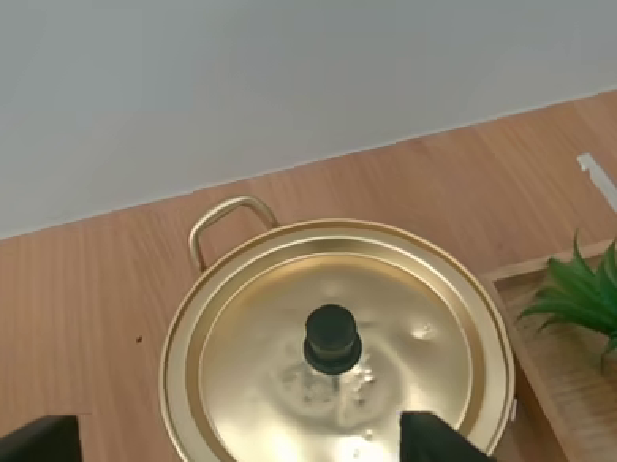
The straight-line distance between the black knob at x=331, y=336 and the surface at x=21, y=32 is 0.24 metres.
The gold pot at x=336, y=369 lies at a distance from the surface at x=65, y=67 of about 0.24 metres.
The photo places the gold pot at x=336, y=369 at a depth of 0.29 metres.
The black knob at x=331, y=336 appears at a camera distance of 0.27 metres.
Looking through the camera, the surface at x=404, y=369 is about 0.29 metres away.
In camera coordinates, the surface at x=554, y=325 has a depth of 0.37 metres.
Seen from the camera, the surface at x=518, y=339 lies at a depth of 0.35 metres.
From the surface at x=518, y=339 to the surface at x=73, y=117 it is 0.31 metres.
